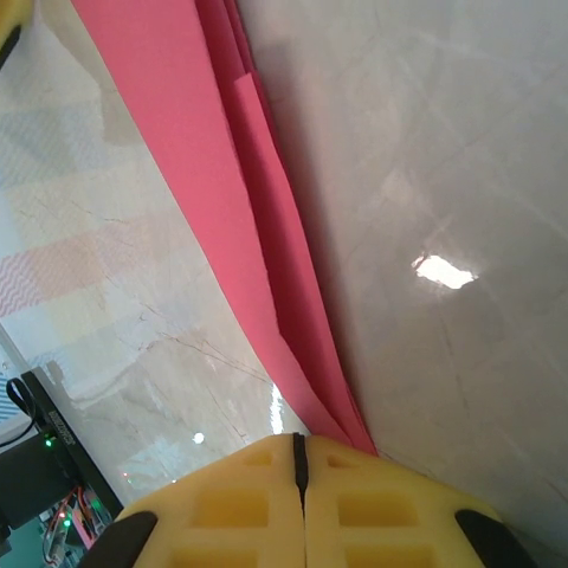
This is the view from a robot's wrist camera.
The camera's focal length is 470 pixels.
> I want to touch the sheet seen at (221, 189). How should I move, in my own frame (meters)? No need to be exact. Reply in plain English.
Move 0.01 m to the left, 0.05 m up and 0.01 m forward.
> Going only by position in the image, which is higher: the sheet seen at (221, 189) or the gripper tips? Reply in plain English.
The sheet seen at (221, 189) is higher in the image.
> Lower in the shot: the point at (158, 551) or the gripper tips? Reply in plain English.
In the shot, the point at (158, 551) appears lower than the gripper tips.
